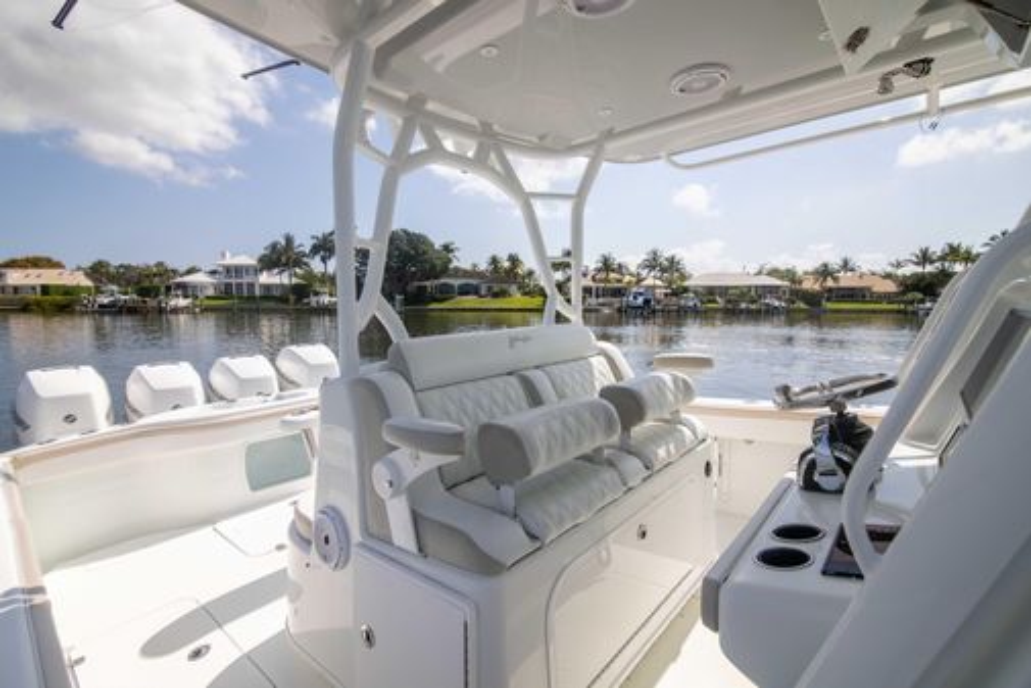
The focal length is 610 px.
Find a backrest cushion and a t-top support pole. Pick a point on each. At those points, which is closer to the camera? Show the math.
Backrest cushion: at (486, 354), depth ≈ 251.9 cm
T-top support pole: at (346, 205), depth ≈ 215.2 cm
Comparison: 215.2 < 251.9
Answer: t-top support pole
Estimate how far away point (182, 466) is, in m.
3.446
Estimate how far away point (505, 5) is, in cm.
194.2
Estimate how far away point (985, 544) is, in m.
0.858
